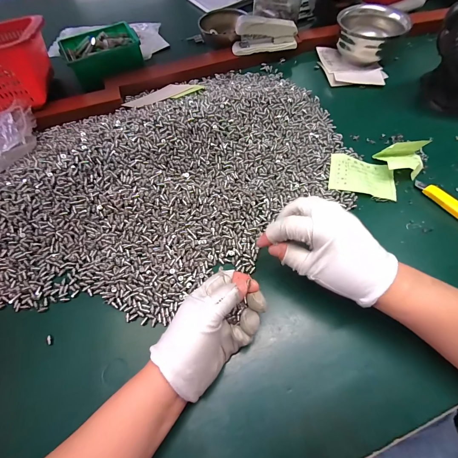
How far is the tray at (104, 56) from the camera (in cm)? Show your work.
Endpoints: (66, 64), (140, 42)
True size ≈ 15.8 cm
Apparent size = √((140 − 66)² + (64 − 42)²) = 77 px
Focal length ≈ 250 px
Depth = focal length × true size / apparent size = 250 × 15.8 / 77 = 51.3 cm
